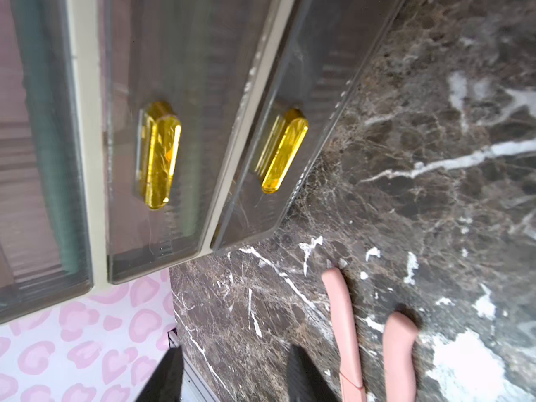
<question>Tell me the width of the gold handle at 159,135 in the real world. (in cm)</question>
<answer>I'd put it at 1.5 cm.</answer>
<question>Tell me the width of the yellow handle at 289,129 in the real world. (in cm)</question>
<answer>I'd put it at 1.8 cm.</answer>
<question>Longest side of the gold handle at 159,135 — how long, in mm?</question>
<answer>It measures roughly 47 mm.</answer>
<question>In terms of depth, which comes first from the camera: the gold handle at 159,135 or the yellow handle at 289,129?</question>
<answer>The gold handle is nearer.</answer>
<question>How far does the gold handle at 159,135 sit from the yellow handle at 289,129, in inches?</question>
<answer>That's roughly 2.8 in.</answer>
